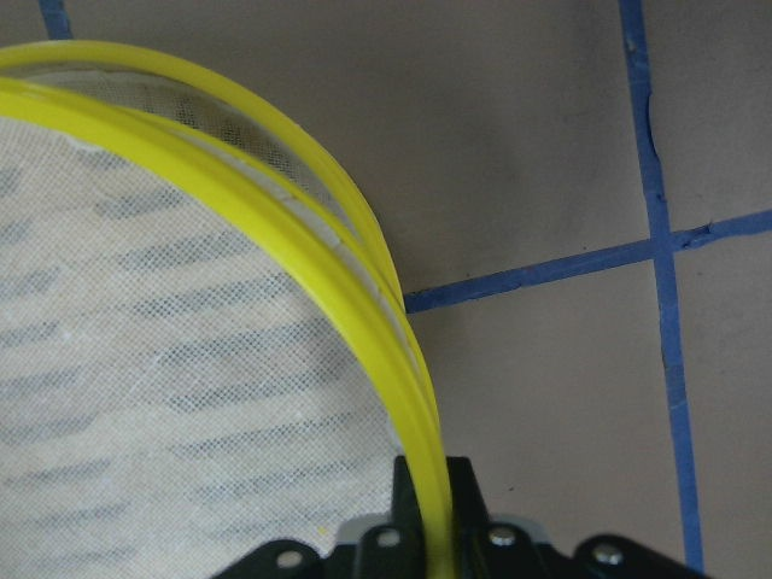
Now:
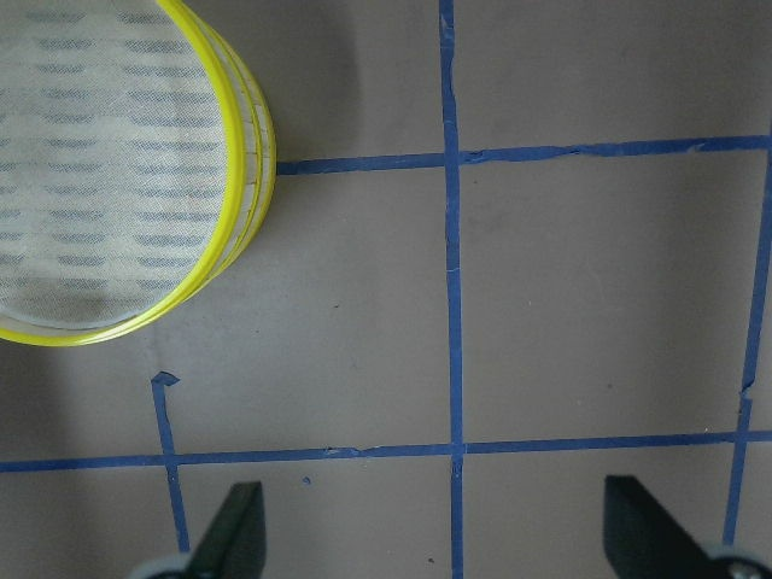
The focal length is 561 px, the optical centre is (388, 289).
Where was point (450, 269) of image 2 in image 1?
[674, 405]
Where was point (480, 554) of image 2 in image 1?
out of view
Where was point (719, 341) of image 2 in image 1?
out of view
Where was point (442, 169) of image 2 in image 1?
[648, 263]
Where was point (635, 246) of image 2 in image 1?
out of view
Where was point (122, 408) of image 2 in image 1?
out of view
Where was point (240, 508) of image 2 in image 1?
on the gripper
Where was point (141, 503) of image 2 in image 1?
out of view
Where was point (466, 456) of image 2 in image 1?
out of view
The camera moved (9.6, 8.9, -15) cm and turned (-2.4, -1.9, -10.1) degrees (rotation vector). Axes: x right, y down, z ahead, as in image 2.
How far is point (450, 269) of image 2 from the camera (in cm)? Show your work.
Same point in image 1: (674, 405)
Lens distortion: small
With the camera's turn undone = (674, 405) rotated by (2.4, 1.9, 10.1) degrees = (672, 433)
Shift in x = 672 - 450 = 222 px
Pixels from centre = 672 - 388 = 284 px
Depth = (focal length * move right - pixels from centre * move ahead) / shift = (561 * 9.6 - 284 * (-15)) / 222 = (5385.6 - (-4260)) / 222 = 9645.6 / 222 = 43.4 cm
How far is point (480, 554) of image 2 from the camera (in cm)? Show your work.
Same point in image 1: out of view, so can't triangulate
Depth by eye ≈ 50.0 cm
